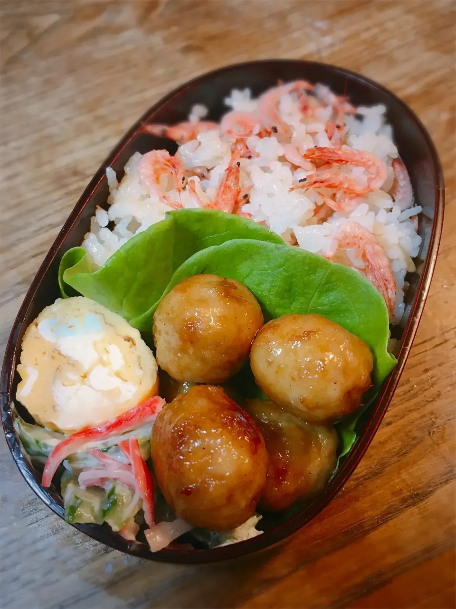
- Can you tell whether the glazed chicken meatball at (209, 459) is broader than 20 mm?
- Yep
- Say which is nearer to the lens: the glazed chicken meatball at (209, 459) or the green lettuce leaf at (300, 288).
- The glazed chicken meatball, I think.
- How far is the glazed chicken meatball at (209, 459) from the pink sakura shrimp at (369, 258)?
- About 88 mm, straight-line.
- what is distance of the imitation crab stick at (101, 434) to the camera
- I'd estimate 196 mm.
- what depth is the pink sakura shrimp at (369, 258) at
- That's 223 mm.
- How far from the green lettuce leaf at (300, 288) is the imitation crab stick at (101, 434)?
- They're about 69 mm apart.
